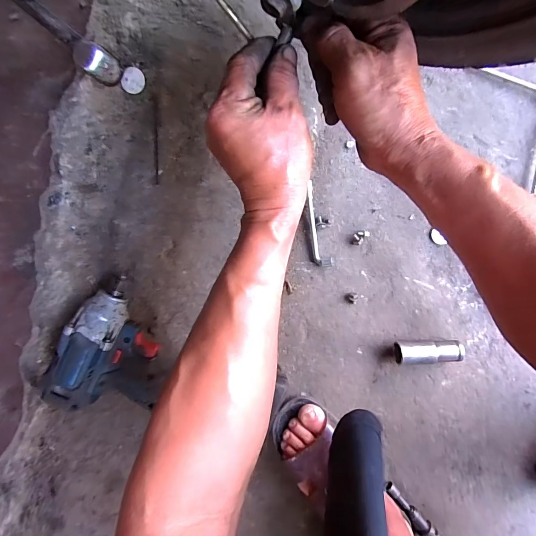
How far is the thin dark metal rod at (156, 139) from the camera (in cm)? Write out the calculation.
Edges: (155, 94), (157, 185)
Physical size: about 10.2 cm
Size in pixels = sqrt((157 - 155)^2 + (185 - 94)^2) = 91 px
Focal length: about 340 px
Depth = focal length * physical size / size in pixels = 340 * 10.2 / 91 = 38.1 cm
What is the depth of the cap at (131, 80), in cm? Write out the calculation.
Edges: (133, 65), (133, 95)
Physical size: about 3.3 cm
Size in pixels = 95 - 65 = 30 px
Depth = focal length * physical size / size in pixels = 340 * 3.3 / 30 = 37.4 cm
